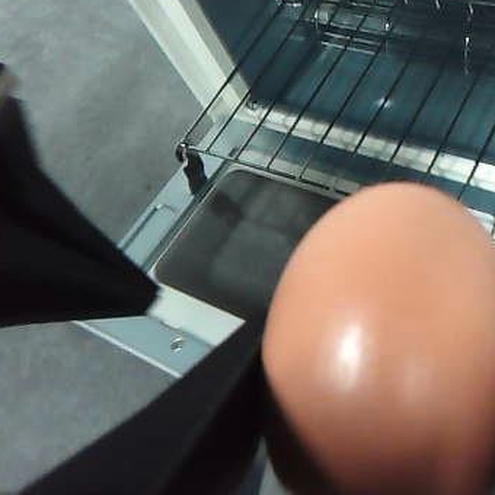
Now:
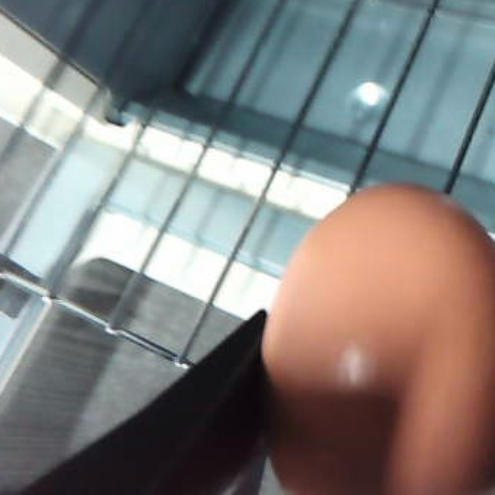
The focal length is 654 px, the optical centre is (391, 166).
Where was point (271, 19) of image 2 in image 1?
[332, 69]
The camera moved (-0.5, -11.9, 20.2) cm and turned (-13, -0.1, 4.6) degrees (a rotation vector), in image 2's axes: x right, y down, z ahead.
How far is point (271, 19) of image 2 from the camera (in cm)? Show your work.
Same point in image 1: (332, 69)
Lens distortion: small
With the camera's turn undone = (332, 69) rotated by (13, 0.1, -4.6) degrees = (315, -85)
Shift in y = -85 - 19 = -104 px
Pixels from centre = -85 - 166 = -251 px
Depth = (focal length * move down - pixels from centre * move ahead) / shift = (654 * (-11.9) - (-251) * 20.2) / (-104) = (-7782.6 - (-5070.2)) / (-104) = -2712.4 / (-104) = 26.1 cm
